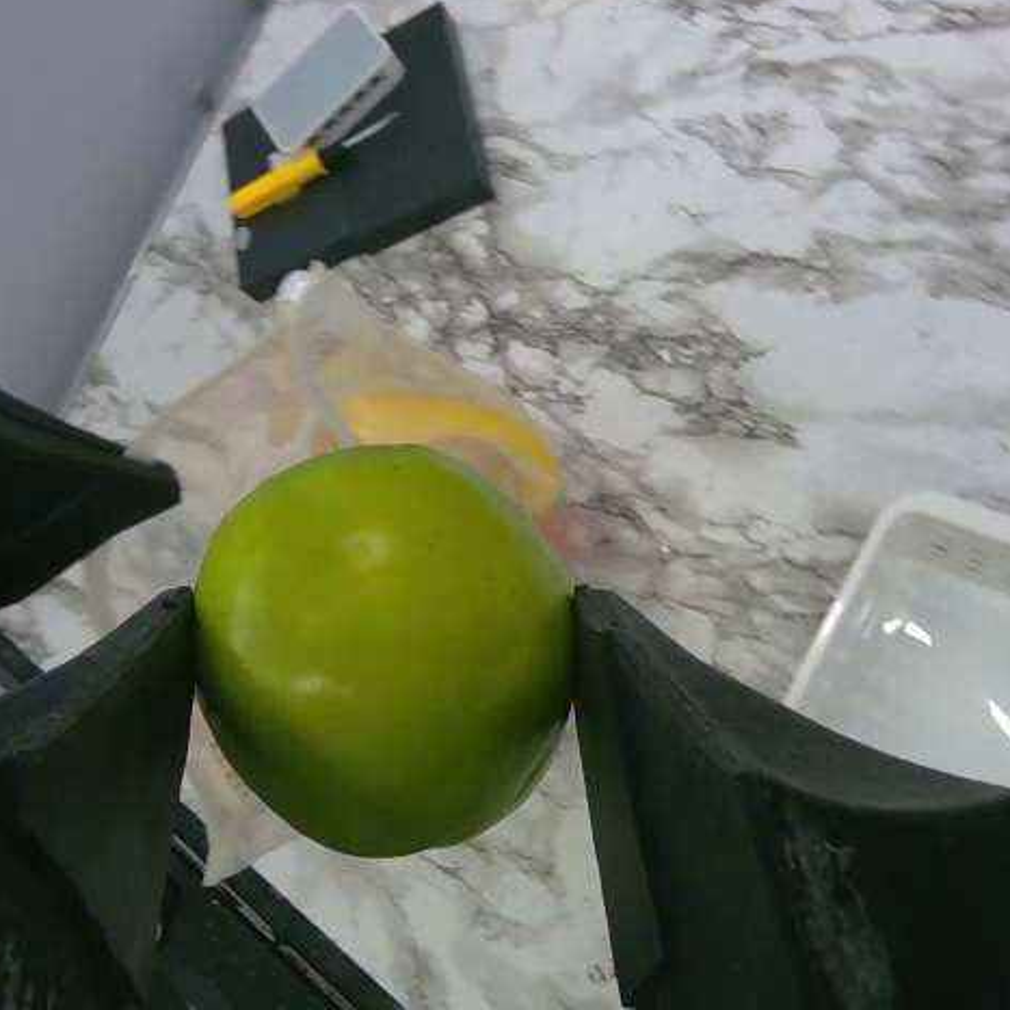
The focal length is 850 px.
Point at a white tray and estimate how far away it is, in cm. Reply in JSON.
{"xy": [963, 654], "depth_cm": 38.7}
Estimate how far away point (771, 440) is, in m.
0.45
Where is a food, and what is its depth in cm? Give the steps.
Position in the image: (388, 604)
Edges: (383, 448), (383, 855)
Apparent size = 855 - 448 = 407 px
Actual size: about 6.5 cm
Depth = focal length * actual size / apparent size = 850 * 6.5 / 407 = 13.6 cm
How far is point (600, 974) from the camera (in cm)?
43.3
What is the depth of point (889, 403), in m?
0.43
